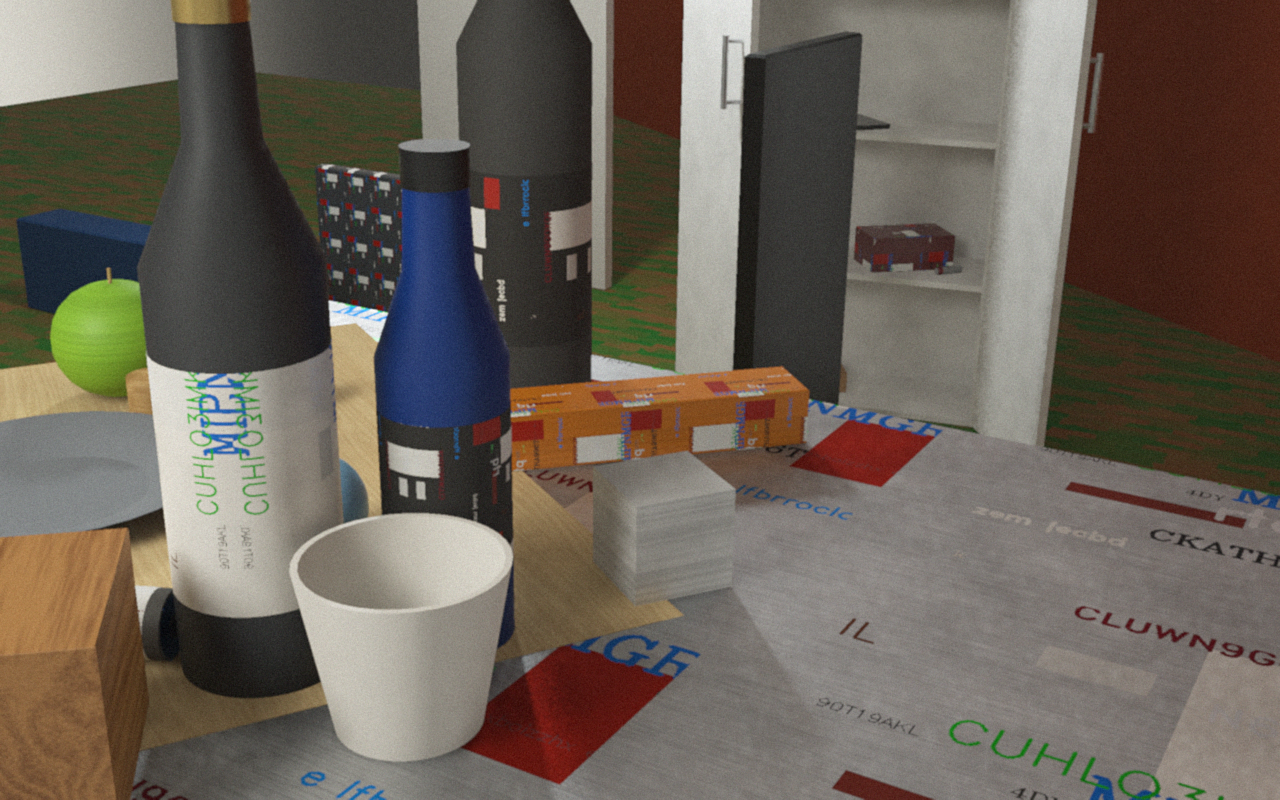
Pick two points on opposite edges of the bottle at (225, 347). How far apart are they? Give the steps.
True size ≈ 7.4 cm
Opposite edges: (146, 353), (331, 341)
Size in pixels = √((331 − 146)² + (353 − 341)²) = 185 px
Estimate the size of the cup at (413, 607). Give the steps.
True size ≈ 10.5 cm
Opposite edges: (387, 515), (455, 748)
Size in pixels = √((455 − 387)² + (748 − 515)²) = 243 px
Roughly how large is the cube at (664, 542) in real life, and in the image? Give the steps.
True size ≈ 7.5 cm
Opposite edges: (664, 455), (664, 599)
Size in pixels = 599 − 455 = 144 px
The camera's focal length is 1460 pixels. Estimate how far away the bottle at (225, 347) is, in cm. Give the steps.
Distance from the camera = focal length × true size ÷ size in pixels = 1460 × 7.4 ÷ 185 = 58.4 cm
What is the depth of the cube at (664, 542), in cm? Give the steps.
Distance from the camera = focal length × true size ÷ size in pixels = 1460 × 7.5 ÷ 144 = 76.0 cm
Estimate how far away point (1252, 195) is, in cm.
301.2
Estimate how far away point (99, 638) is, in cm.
52.0
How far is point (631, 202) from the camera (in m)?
4.316
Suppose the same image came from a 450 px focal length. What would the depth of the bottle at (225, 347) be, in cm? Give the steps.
Distance from the camera = focal length × true size ÷ size in pixels = 450 × 7.4 ÷ 185 = 18.0 cm
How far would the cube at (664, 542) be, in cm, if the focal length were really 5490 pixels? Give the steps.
Distance from the camera = focal length × true size ÷ size in pixels = 5490 × 7.5 ÷ 144 = 285.9 cm
